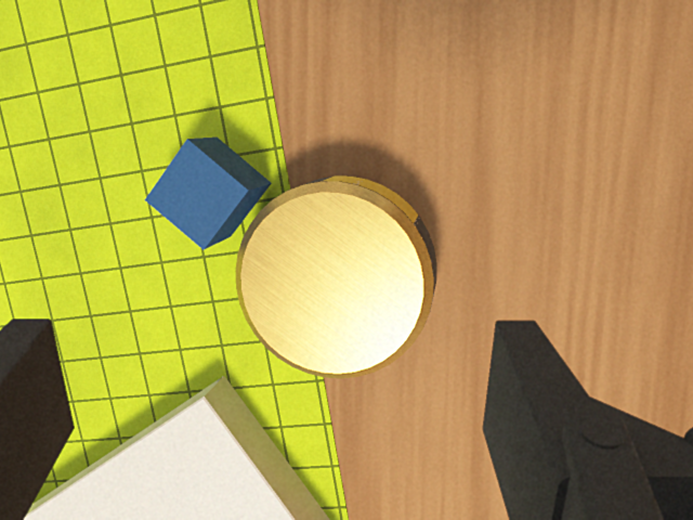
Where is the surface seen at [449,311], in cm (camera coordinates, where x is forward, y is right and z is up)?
(30.2, 4.7, -2.4)

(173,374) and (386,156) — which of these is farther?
(173,374)

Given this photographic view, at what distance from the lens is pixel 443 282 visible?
300 millimetres

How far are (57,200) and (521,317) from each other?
23.1cm

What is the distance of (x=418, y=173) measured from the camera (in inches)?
11.50

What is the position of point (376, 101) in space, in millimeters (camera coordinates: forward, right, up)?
(289, 13, 70)

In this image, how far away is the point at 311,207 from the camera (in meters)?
0.266

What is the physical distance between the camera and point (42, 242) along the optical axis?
33.2cm

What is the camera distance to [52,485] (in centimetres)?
36.2

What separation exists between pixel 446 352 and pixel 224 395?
0.356ft

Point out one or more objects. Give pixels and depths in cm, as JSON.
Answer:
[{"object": "block", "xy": [207, 191], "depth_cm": 27.5}, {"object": "can", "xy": [337, 276], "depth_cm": 27.0}]

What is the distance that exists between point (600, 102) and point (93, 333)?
26.5 centimetres

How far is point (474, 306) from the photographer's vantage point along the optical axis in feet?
0.982

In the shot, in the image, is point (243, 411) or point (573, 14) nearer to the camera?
point (573, 14)

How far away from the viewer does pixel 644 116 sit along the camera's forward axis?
27.1 cm

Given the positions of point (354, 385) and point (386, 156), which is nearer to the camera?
point (386, 156)

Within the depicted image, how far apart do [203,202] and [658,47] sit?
0.196 metres

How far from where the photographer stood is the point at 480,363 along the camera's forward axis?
30.4 centimetres
